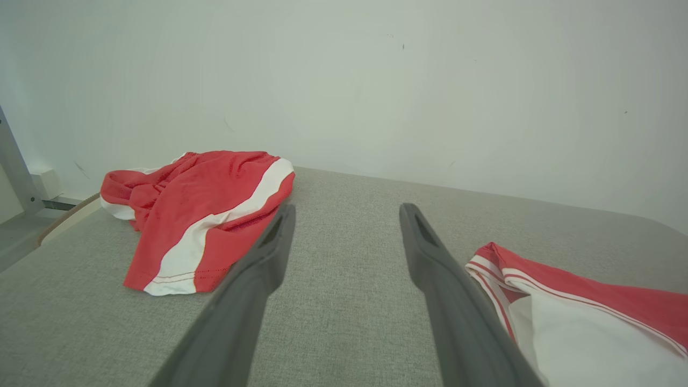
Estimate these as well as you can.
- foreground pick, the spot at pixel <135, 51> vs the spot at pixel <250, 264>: the spot at pixel <250, 264>
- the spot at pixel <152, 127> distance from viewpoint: 669 millimeters
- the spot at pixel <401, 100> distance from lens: 609 millimeters
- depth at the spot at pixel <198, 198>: 312 millimeters
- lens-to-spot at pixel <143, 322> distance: 202 millimeters
